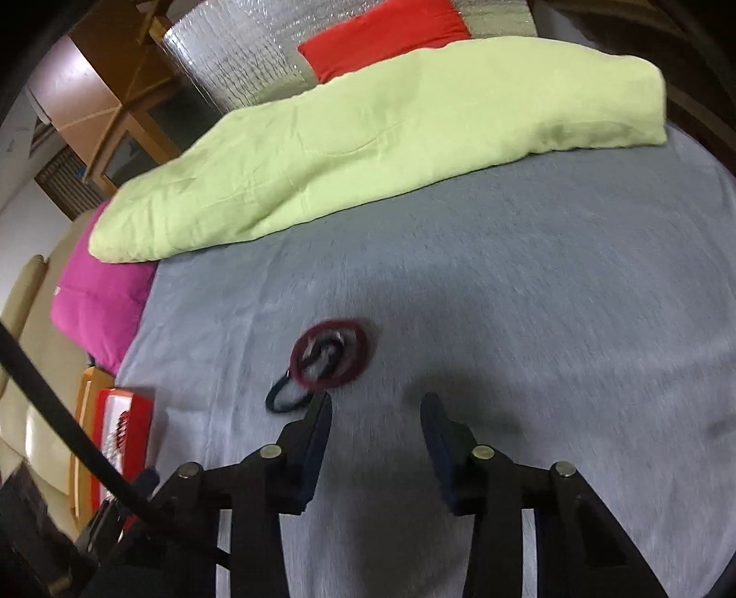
In this image, point <212, 274> is behind point <273, 355> by roughly 118 mm.
Measured point to point, point <603, 339> and point <294, 560> are 214 mm apart.
Looking through the camera, point <607, 318> is about 116 mm away.
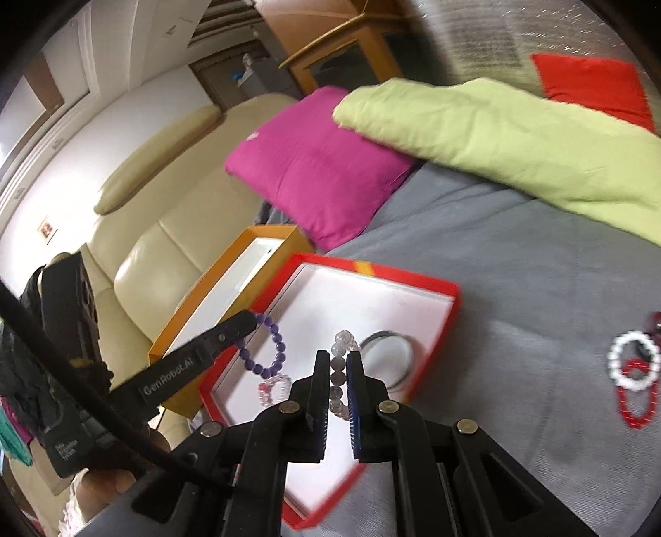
In this image, point <283, 120> is behind point <353, 113> by roughly 116 mm.
Measured point to point, point <353, 113> and point <370, 236> are 223 mm apart.
Looking through the camera, point <351, 238> is about 401 mm away.
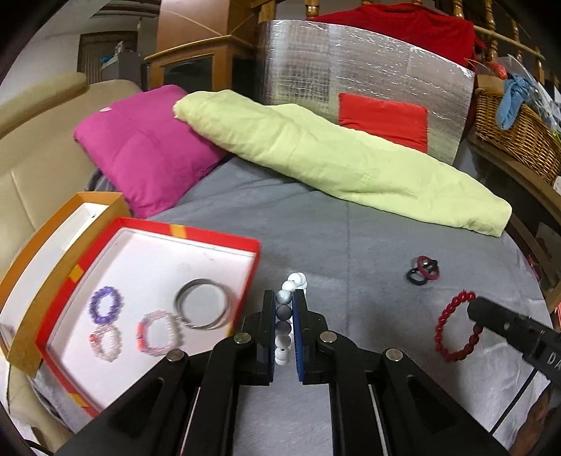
In this image, point <347, 193> is behind point <207, 225> by roughly 85 mm.
Measured point to point, point <207, 225> and point <113, 189> are 289 mm apart.
Looking through the camera, point <379, 190> is about 400 mm away.
